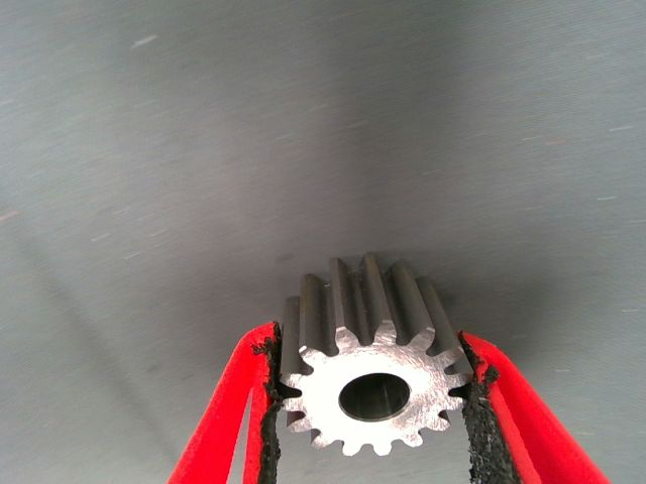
### Am I right that the small silvery-grey metal spur gear is wider than 20 millimeters?
A. No
B. Yes
B. Yes

### Range to the small silvery-grey metal spur gear?
A. 77 millimeters
B. 27 millimeters
C. 46 millimeters
A. 77 millimeters

